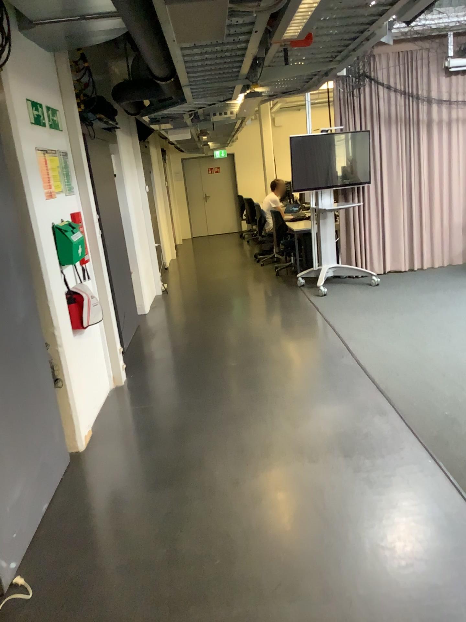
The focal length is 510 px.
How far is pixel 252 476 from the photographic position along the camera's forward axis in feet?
8.97

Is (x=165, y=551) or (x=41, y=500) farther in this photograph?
(x=41, y=500)

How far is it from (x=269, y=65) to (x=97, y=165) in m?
2.18

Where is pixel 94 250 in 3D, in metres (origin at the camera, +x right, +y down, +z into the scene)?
(-0.99, -0.39, 3.72)

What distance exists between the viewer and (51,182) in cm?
321

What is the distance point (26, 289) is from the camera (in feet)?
8.65

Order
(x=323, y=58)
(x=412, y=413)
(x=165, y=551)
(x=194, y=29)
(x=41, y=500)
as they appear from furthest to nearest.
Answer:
(x=412, y=413), (x=323, y=58), (x=41, y=500), (x=165, y=551), (x=194, y=29)

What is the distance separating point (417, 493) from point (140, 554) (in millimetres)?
1316

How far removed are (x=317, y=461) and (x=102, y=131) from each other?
11.5ft

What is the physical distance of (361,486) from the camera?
256cm

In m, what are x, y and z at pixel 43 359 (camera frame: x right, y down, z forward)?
(-1.00, 0.30, 2.74)

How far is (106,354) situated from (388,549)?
8.40 ft

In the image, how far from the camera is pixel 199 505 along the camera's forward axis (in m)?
2.54

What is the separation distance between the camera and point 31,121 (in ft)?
9.80

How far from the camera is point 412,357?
4070mm

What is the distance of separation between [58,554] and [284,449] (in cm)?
129

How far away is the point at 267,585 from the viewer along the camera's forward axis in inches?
79.0

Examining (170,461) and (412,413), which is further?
(412,413)

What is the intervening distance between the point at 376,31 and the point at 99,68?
207 cm

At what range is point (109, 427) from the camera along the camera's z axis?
3467 mm

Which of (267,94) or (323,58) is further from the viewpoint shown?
(267,94)

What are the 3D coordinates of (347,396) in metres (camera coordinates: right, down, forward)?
(0.80, 0.63, 3.56)

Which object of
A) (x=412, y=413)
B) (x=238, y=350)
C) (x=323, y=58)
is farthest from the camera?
(x=238, y=350)
